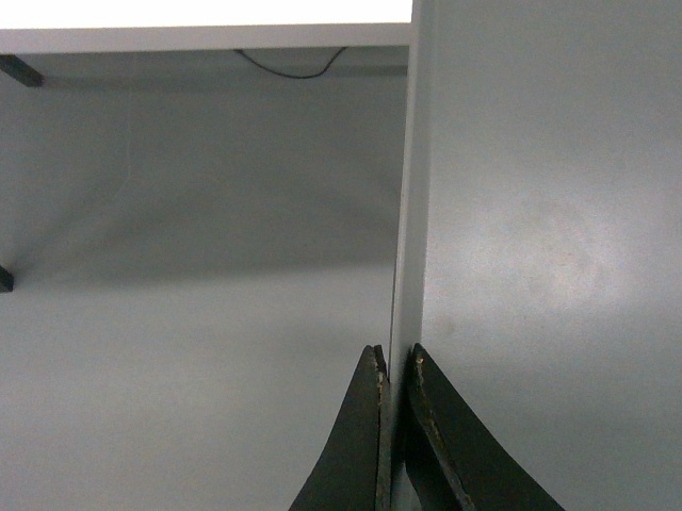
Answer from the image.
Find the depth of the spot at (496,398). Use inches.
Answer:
It's roughly 4.2in from the lens.
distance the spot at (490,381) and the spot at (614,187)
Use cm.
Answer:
Close to 6.5cm.
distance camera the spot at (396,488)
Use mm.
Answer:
The depth is 87mm.
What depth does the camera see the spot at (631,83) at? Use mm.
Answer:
Estimated at 126mm.
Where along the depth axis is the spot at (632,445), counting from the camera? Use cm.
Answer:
Estimated at 10.6cm.
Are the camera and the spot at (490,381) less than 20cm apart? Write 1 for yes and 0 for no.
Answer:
1
